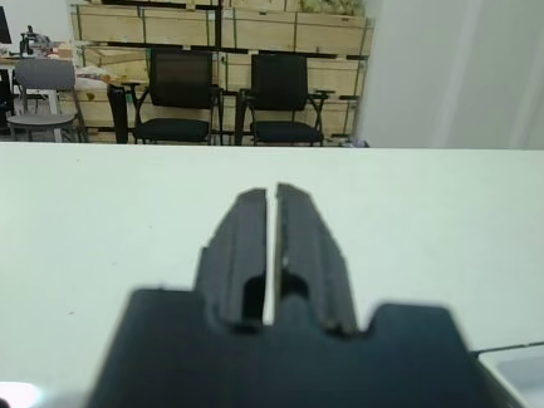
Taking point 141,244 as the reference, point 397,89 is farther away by 7.9 ft.
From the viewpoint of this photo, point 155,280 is 0.9 ft away.
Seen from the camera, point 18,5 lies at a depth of 10.2 ft.
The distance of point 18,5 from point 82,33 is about 3.1 ft.
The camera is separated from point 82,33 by 8.9 ft.
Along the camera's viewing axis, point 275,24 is 8.8 ft out.
